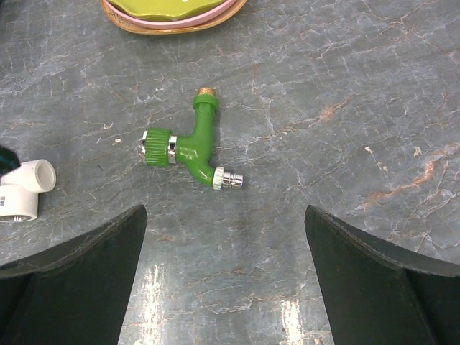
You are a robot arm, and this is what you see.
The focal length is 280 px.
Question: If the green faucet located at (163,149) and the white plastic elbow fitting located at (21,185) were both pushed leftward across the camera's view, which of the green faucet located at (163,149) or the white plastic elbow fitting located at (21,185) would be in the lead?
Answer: The white plastic elbow fitting.

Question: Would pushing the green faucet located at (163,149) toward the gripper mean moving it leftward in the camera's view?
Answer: No.

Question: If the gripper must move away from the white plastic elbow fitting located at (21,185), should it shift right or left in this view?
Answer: Right.

